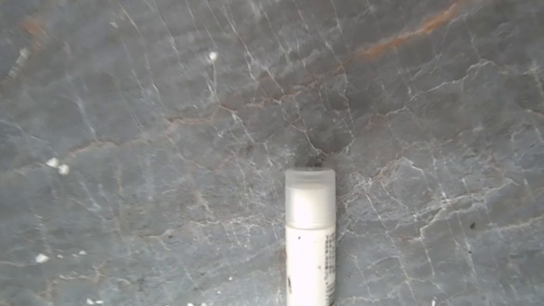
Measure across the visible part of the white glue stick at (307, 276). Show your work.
True size ≈ 2.3 cm
Edges: (286, 277), (335, 276)
Size in pixels = √((335 - 286)² + (277 - 276)²) = 49 px
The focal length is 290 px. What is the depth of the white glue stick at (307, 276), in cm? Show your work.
Depth = focal length · true size / size in pixels = 290 · 2.3 / 49 = 13.6 cm
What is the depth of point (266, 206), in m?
0.16
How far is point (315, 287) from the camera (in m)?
0.14
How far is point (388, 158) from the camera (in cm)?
15.9
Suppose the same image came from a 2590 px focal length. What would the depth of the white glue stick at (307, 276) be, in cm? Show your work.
Depth = focal length · true size / size in pixels = 2590 · 2.3 / 49 = 121.6 cm
